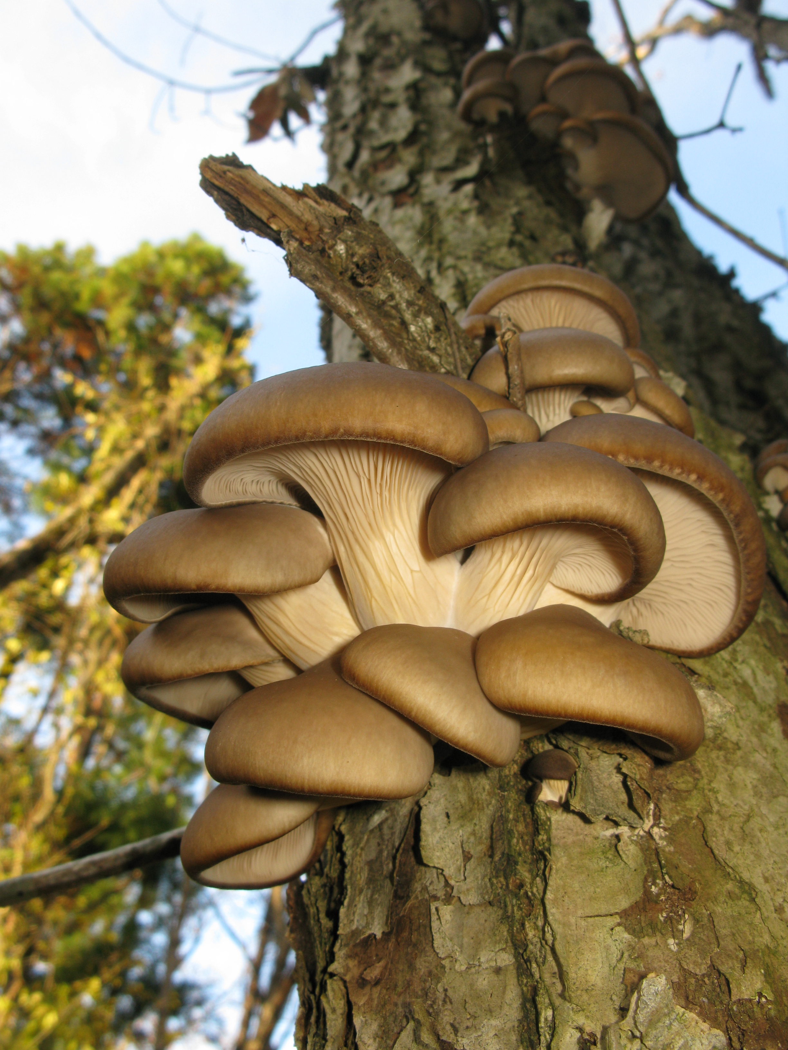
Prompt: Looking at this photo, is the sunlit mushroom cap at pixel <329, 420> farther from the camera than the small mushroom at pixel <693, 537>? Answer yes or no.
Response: No

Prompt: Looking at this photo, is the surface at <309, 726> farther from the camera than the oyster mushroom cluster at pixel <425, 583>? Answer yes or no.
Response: No

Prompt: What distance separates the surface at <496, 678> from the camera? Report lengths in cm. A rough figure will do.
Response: 19 centimetres

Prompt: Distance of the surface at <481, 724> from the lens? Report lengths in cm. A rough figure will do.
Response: 19 centimetres

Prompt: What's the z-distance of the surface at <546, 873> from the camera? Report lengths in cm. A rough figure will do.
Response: 20 centimetres

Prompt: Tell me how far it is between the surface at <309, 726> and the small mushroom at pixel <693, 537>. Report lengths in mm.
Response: 149 millimetres

